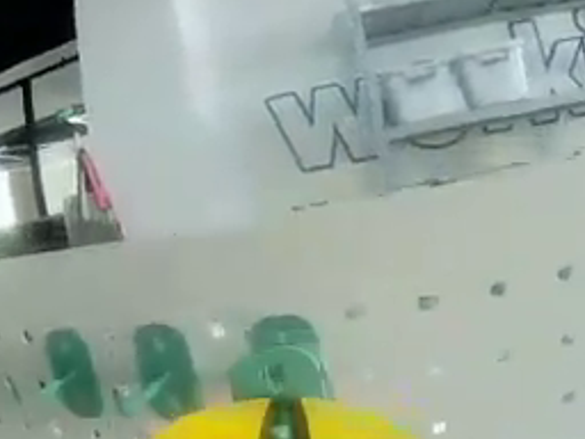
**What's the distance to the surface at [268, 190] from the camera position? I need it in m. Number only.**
2.77

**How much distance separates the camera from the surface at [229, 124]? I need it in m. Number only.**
2.78

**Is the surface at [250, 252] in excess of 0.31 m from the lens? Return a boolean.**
false

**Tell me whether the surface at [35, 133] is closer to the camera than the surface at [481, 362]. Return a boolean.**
false

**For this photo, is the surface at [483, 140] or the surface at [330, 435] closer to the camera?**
surface at [330, 435]

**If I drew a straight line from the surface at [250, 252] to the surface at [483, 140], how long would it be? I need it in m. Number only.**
2.57

